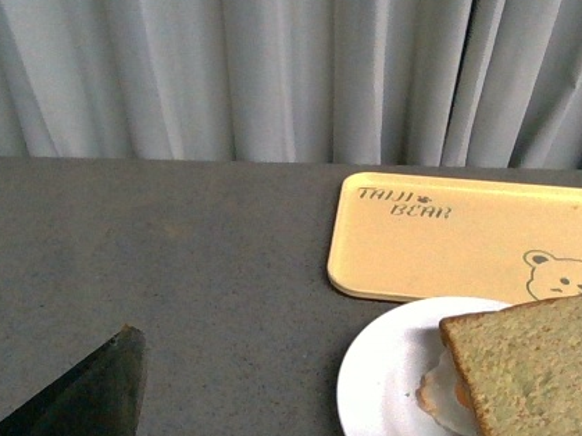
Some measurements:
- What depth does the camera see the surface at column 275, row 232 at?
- 58.6 cm
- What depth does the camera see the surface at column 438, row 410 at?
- 36.5 cm
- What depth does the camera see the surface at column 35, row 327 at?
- 46.8 cm
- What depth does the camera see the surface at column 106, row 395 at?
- 8.5 cm
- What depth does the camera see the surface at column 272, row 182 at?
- 68.9 cm
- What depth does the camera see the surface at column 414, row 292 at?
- 48.9 cm
